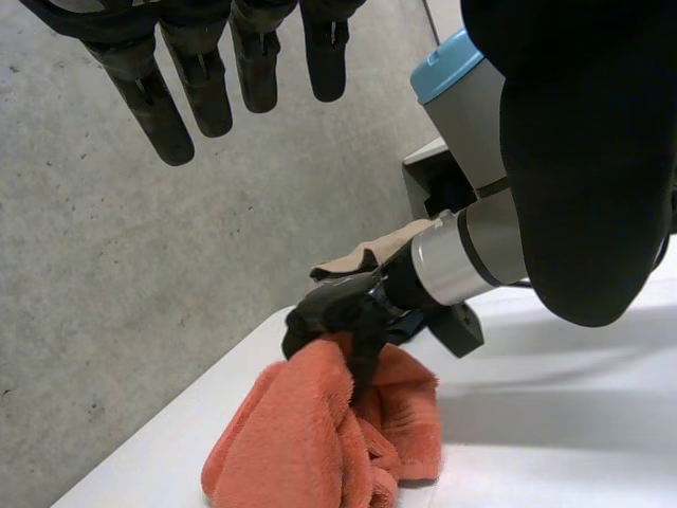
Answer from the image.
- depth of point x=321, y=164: 1240 millimetres.
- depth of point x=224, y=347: 871 millimetres.
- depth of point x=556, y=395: 354 millimetres.
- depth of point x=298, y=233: 1114 millimetres.
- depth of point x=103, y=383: 665 millimetres.
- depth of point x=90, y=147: 698 millimetres.
